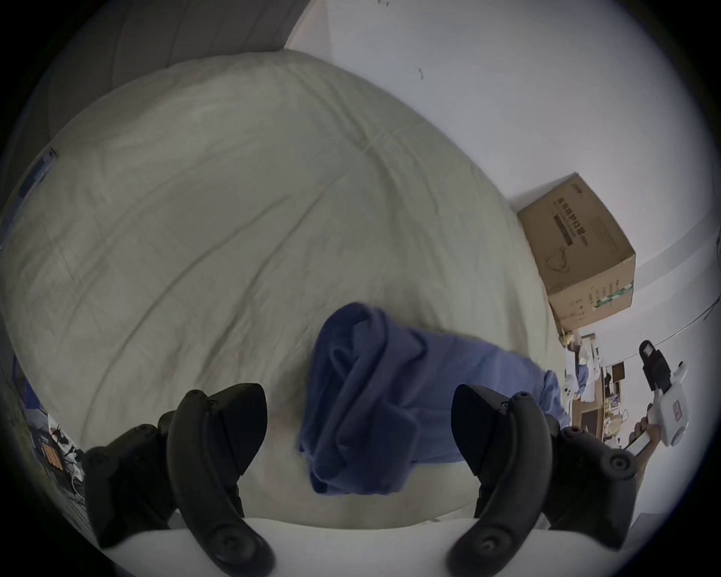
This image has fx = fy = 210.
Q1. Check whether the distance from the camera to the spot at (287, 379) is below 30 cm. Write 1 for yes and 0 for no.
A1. 1

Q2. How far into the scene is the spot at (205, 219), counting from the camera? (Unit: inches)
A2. 5.3 in

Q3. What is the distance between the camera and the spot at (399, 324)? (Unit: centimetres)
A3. 18.7 cm

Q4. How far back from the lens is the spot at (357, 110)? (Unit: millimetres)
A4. 367 mm

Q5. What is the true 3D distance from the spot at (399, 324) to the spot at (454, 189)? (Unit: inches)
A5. 16.1 in

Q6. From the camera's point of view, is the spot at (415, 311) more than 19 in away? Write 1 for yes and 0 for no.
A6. 0

